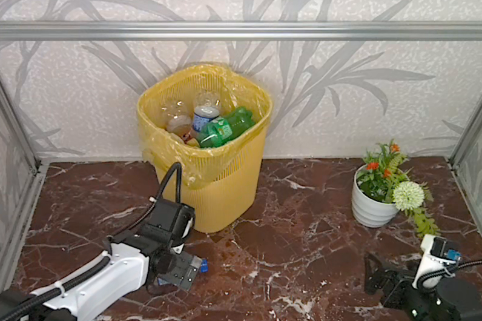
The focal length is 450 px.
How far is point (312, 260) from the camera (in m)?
1.037
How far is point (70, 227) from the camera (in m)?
1.094
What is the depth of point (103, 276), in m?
0.568
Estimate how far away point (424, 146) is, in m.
1.246
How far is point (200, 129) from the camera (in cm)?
99.4
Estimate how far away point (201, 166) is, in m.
0.877
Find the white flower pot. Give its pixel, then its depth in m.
(373, 212), 1.029 m
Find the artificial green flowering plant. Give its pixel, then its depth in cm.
(384, 178), 99.1 cm
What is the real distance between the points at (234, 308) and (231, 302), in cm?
1.6
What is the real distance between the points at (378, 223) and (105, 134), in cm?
74.2
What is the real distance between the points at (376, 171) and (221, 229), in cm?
38.5
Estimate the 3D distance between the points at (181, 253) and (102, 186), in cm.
44.1
